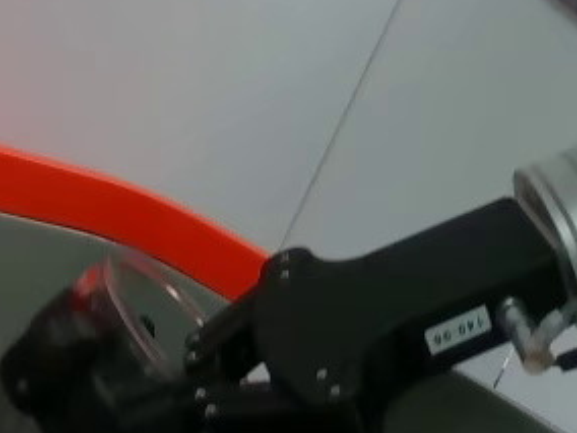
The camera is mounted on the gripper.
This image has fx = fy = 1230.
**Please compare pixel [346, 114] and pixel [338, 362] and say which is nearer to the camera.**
pixel [338, 362]

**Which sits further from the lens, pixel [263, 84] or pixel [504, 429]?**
pixel [263, 84]

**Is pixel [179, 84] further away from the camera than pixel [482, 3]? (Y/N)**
N

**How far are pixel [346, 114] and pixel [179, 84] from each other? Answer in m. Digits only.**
0.139

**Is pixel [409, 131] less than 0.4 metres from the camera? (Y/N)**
N

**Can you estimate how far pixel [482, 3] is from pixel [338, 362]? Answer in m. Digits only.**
0.424

